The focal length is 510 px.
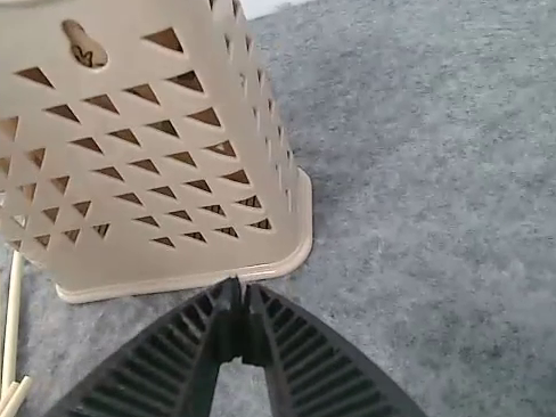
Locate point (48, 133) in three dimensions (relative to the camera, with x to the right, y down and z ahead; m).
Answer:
(-0.084, -0.027, 0.188)

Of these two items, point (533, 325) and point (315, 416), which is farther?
point (533, 325)

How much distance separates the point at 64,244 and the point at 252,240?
88 mm

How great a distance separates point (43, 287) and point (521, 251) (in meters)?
0.240

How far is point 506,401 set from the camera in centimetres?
18.2

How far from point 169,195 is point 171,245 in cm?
3.6

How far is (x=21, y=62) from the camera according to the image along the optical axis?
16.5 cm

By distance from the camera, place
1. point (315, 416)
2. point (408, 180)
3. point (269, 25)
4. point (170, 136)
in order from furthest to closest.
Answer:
1. point (269, 25)
2. point (408, 180)
3. point (170, 136)
4. point (315, 416)

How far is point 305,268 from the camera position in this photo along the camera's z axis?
0.241m

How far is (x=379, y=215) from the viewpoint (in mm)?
247

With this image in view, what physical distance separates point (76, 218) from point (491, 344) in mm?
177

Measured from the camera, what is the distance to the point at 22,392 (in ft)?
0.779

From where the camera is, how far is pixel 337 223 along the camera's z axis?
0.826 feet

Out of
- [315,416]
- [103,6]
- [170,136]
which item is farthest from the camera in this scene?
[170,136]

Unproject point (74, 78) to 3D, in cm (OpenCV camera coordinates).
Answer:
(-6.7, -4.3, 17.0)

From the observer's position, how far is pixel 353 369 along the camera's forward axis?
97 mm

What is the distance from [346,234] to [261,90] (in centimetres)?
8.0

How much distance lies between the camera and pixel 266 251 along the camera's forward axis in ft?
0.780

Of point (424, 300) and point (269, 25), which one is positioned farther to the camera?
point (269, 25)

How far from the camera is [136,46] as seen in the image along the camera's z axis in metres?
0.160

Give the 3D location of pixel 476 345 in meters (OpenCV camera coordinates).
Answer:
(0.076, 0.052, 0.197)

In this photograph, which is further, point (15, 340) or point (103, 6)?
point (15, 340)

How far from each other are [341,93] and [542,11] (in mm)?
129
